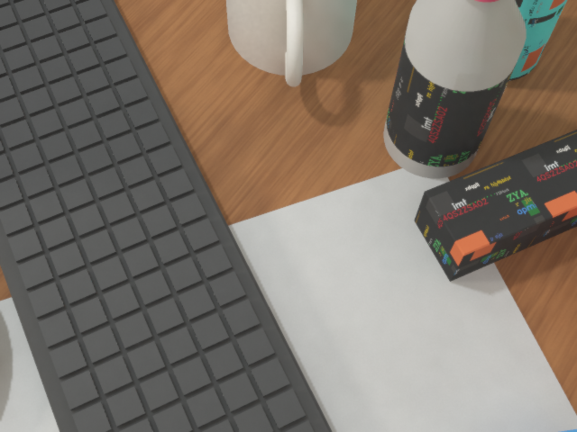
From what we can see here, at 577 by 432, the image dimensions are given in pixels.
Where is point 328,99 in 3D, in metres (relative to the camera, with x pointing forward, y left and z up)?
(0.536, -0.027, 0.079)

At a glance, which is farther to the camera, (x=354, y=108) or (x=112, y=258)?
(x=354, y=108)

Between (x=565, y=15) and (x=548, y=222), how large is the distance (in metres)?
0.194

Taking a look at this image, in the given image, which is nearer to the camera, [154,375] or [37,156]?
[154,375]

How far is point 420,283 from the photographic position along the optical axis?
475 mm

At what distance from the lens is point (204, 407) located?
0.423 meters

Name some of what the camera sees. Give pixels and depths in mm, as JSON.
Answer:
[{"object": "mug", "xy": [268, 33], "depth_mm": 509}]

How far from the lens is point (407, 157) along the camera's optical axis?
0.497 m

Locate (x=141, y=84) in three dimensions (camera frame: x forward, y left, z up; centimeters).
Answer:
(52.1, 9.6, 8.6)

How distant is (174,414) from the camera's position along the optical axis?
1.380ft

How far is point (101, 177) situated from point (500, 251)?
0.799ft

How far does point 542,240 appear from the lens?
48.7cm

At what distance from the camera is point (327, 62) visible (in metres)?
0.544

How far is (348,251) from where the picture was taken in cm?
48.4

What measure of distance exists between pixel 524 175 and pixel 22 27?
13.52 inches

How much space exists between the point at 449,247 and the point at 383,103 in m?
0.126

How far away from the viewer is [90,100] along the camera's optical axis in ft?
1.675

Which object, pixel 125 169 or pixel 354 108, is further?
pixel 354 108
